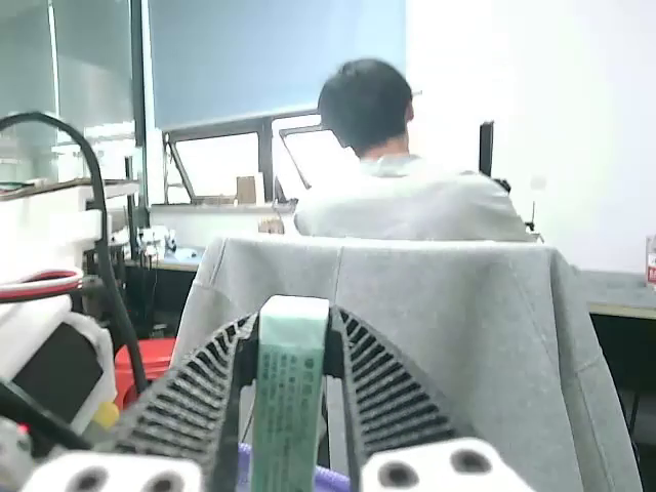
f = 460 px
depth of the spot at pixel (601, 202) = 181.1 cm.
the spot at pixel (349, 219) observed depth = 80.5 cm.
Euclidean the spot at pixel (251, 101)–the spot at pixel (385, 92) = 190.0 cm.
